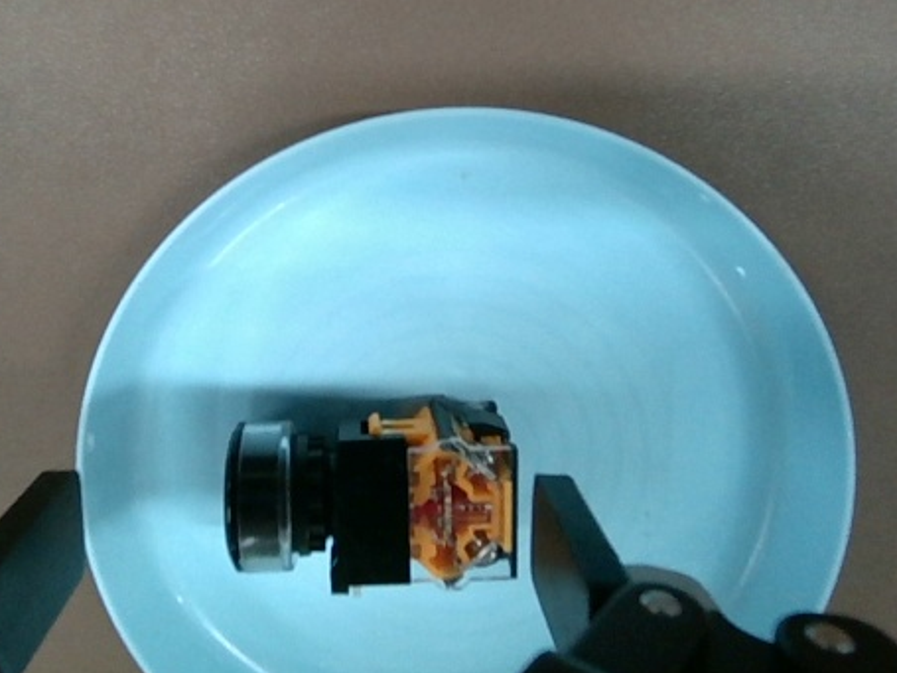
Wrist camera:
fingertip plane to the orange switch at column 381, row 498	0.008 m
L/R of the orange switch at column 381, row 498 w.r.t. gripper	right
